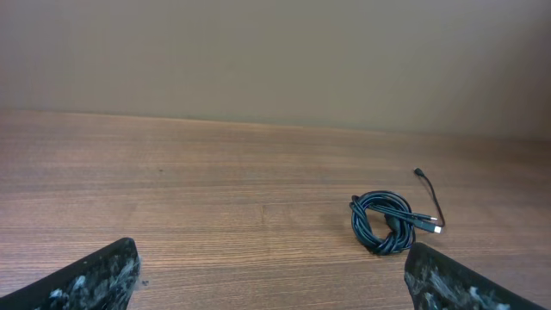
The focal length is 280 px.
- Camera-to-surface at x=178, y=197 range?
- Approximately 37.8 cm
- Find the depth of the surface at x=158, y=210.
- Approximately 35.2 cm
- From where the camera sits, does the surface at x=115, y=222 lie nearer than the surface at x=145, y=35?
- Yes
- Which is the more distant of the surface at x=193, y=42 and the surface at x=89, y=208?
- The surface at x=193, y=42
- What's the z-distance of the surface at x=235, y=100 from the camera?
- Approximately 61.5 cm
